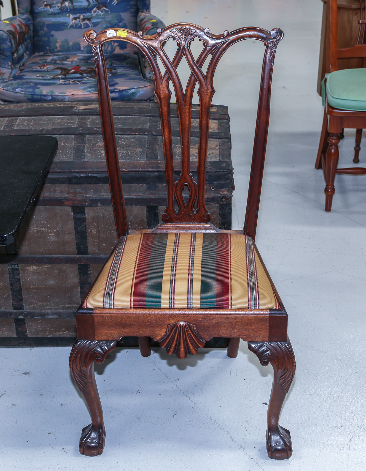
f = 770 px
Please verify whether the lens is less than 3 ft from the ball and claw foot at [279, 443]. (yes/no) no
Please verify whether the lens is less than 17 ft from the chair back upright at [184, 106]. (yes/no) yes
Please verify whether the lens is less than 3 ft from the striped fabric seat cushion at [183, 273]. (yes/no) no
Please verify whether the lens is less than 12 ft from pixel [345, 403]. (yes/no) yes
Please verify whether the lens is less than 15 ft from pixel [49, 188]. (yes/no) yes
Please verify whether the lens is less than 4 ft from pixel [68, 149]. (yes/no) no
